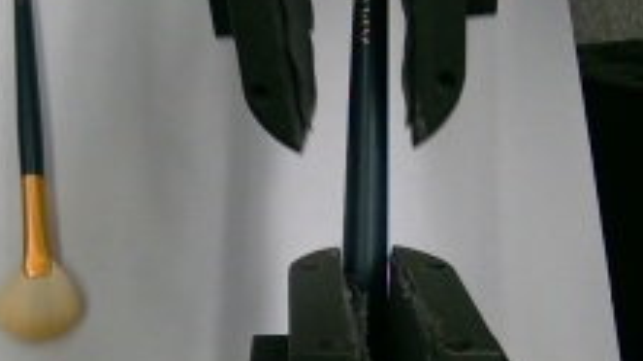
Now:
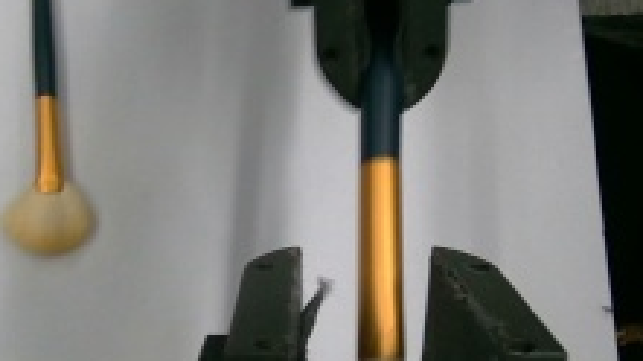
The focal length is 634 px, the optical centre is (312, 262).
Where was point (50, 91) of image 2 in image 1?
[37, 170]
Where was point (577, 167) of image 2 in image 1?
[582, 231]
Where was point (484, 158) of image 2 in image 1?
[484, 225]
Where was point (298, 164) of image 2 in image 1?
[292, 237]
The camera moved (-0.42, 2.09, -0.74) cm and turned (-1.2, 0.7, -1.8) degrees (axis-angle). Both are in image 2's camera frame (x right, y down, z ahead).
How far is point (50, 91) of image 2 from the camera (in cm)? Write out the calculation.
Match in image 1: (37, 170)
Lens distortion: small
Without the rotation = (37, 170) rotated by (1.2, -0.7, 1.8) degrees = (30, 147)
Shift in y = 147 − 91 = 56 px
Pixels from centre = 147 − 262 = -115 px
Depth = (focal length × move down − pixels from centre × move ahead) / shift = (634 × 2.09 − (-115) × (-0.74)) / 56 = (1325.06 − 85.1) / 56 = 1239.96 / 56 = 22.1 cm
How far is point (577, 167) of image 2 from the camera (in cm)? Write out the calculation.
Match in image 1: (582, 231)
Lens distortion: small
Without the rotation = (582, 231) rotated by (1.2, -0.7, 1.8) degrees = (574, 226)
Shift in y = 226 − 167 = 59 px
Pixels from centre = 226 − 262 = -36 px
Depth = (focal length × move down − pixels from centre × move ahead) / shift = (634 × 2.09 − (-36) × (-0.74)) / 59 = (1325.06 − 26.64) / 59 = 1298.42 / 59 = 22.0 cm
